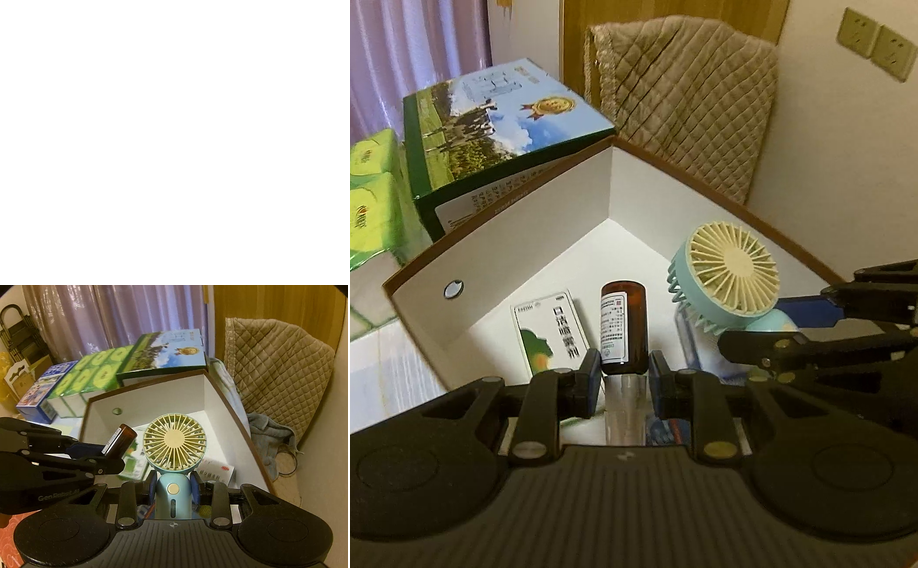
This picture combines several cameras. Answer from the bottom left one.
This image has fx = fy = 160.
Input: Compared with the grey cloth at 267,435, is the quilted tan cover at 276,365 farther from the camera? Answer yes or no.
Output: no
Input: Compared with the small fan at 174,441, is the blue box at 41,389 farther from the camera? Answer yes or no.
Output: yes
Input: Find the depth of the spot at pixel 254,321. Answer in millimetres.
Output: Maybe 328 mm.
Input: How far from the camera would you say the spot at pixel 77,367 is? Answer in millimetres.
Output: Roughly 472 mm from the viewpoint.
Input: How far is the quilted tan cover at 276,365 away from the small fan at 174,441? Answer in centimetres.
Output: ~46.1 cm
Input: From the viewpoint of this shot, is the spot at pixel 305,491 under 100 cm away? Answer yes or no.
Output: yes
